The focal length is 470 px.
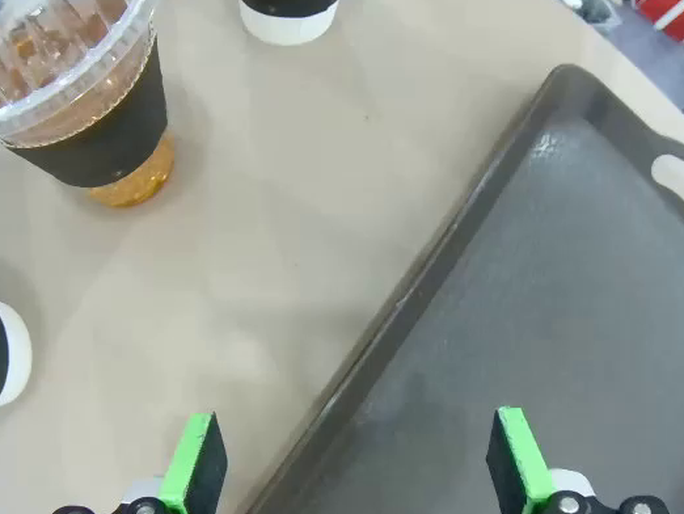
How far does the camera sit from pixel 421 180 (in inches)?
10.59

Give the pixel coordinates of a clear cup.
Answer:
(68,80)

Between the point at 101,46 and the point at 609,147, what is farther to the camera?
the point at 609,147

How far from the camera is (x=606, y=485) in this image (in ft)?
0.812

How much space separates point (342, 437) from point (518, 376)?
10.6 centimetres

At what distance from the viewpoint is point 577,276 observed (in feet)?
0.885

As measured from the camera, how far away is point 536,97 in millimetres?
262

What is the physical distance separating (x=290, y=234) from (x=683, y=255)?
28.3 cm

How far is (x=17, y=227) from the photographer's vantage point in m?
0.234

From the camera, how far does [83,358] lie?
0.743 ft

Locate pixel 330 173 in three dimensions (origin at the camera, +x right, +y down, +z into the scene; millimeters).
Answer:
(-6, -47, 263)

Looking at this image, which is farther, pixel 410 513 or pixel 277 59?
pixel 277 59

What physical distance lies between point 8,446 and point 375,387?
0.218 meters

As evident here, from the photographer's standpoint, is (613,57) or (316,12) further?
(613,57)

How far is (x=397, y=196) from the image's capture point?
26.5cm

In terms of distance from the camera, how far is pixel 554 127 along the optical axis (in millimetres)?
284

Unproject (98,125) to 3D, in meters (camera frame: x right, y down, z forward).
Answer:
(-0.083, -0.046, 0.144)

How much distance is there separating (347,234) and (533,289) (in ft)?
0.375
